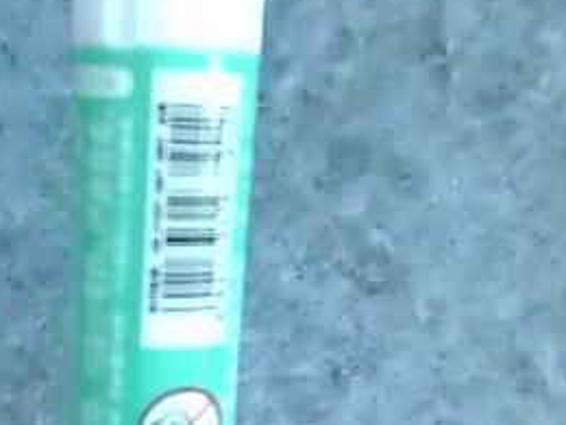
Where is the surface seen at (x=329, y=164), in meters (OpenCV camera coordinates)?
(0.007, -0.007, 0.157)

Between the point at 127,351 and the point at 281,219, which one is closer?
the point at 127,351

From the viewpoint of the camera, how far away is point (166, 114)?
103 millimetres

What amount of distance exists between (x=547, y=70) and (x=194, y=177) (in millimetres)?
79

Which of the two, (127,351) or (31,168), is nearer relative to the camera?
(127,351)

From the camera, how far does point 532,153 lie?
0.530 ft

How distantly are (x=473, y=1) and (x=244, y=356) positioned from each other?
6.6cm

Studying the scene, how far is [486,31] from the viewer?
6.35 inches

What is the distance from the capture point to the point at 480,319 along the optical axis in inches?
6.26

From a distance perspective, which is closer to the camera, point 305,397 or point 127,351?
point 127,351

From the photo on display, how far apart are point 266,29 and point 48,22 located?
0.03 m

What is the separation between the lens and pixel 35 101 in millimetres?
151

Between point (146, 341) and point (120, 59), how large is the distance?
0.03m

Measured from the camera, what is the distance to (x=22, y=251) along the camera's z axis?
14.9 cm

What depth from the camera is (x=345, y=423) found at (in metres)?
0.15

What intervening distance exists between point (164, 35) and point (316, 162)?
0.06m

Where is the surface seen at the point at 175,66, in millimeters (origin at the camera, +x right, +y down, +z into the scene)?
(-11, -15, 102)

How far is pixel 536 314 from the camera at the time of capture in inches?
6.31

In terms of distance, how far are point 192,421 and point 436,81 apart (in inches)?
2.97

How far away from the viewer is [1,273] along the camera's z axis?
14.9cm

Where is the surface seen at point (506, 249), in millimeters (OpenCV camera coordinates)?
(35, 6, 160)
